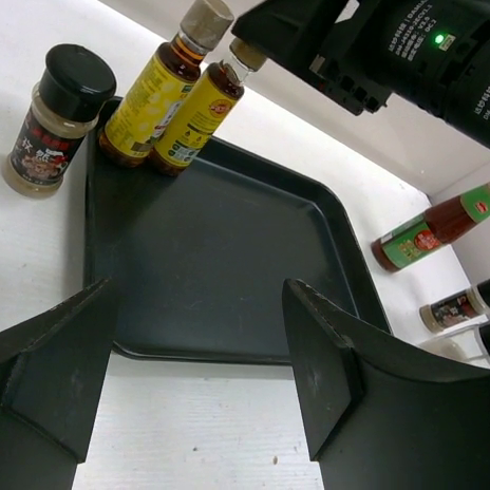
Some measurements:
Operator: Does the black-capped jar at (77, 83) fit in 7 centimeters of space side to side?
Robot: yes
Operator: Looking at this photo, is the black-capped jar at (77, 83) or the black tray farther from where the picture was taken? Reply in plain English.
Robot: The black tray, I'd say.
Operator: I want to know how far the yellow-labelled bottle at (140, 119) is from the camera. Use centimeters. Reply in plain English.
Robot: Approximately 32.4 centimeters.
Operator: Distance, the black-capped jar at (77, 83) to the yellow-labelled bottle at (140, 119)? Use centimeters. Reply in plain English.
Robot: Just about 10.1 centimeters.
